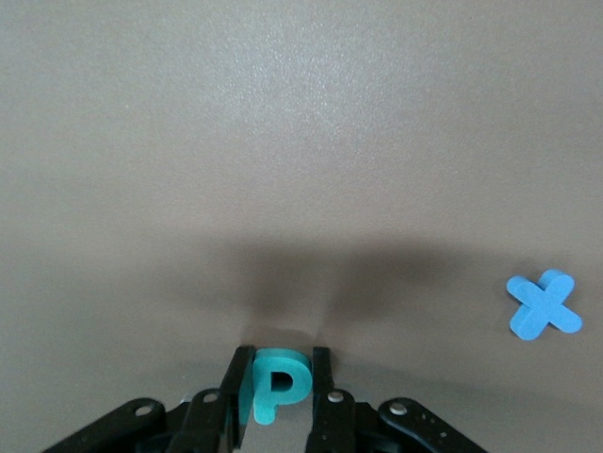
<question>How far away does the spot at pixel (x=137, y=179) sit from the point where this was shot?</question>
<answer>6 inches</answer>
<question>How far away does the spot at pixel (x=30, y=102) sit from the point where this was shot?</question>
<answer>6 inches</answer>
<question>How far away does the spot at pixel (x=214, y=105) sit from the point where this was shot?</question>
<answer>6 inches</answer>
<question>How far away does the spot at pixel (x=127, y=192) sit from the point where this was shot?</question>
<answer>6 inches</answer>
